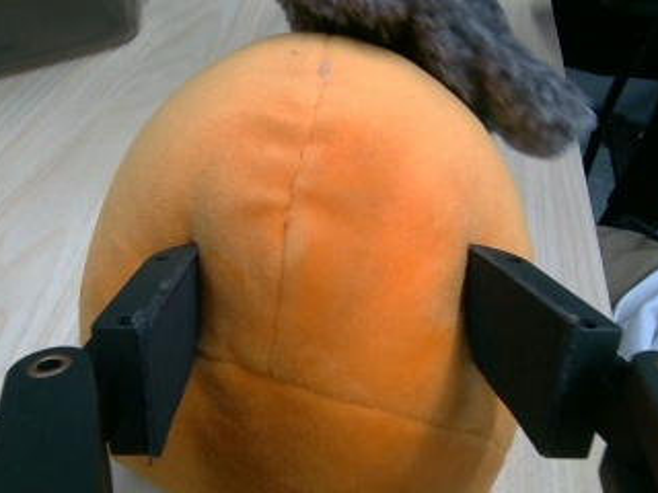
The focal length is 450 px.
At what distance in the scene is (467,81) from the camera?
129 millimetres

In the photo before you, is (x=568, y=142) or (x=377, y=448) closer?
(x=377, y=448)

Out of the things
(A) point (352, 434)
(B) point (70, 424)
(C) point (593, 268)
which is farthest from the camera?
(C) point (593, 268)

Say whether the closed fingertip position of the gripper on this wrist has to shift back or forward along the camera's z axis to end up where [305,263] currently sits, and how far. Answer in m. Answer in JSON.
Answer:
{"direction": "back", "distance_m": 0.031}

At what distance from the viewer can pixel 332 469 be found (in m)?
0.083

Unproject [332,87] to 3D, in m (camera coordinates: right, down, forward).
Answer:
(0.000, -0.032, 0.090)

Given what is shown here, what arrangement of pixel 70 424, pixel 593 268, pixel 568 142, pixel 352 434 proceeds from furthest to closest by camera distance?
1. pixel 593 268
2. pixel 568 142
3. pixel 352 434
4. pixel 70 424

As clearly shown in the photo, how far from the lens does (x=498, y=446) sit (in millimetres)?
98

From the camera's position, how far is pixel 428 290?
3.44 inches

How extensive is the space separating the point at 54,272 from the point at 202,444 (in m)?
0.123

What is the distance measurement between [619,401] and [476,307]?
30mm

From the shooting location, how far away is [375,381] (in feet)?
0.274

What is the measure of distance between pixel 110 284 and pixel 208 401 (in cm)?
3.4

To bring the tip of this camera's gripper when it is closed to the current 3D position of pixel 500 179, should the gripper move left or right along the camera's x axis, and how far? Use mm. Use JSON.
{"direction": "right", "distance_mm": 39}

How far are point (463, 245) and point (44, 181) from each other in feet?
0.631

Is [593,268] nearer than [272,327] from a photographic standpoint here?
No

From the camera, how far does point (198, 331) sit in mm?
88

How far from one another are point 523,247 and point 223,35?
0.250m

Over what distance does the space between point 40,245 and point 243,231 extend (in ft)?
0.463

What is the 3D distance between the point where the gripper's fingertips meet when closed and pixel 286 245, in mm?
33

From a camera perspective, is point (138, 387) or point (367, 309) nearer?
point (138, 387)

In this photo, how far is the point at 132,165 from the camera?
0.316 ft

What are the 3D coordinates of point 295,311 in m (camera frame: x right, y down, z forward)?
(-0.006, 0.012, 0.083)

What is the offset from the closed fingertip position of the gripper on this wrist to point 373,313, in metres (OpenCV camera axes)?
(0.007, 0.006, -0.029)

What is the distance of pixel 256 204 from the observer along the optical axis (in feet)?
0.273

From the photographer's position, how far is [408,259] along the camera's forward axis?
0.086 metres

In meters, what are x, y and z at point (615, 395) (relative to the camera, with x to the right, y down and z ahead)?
(0.040, 0.021, 0.066)
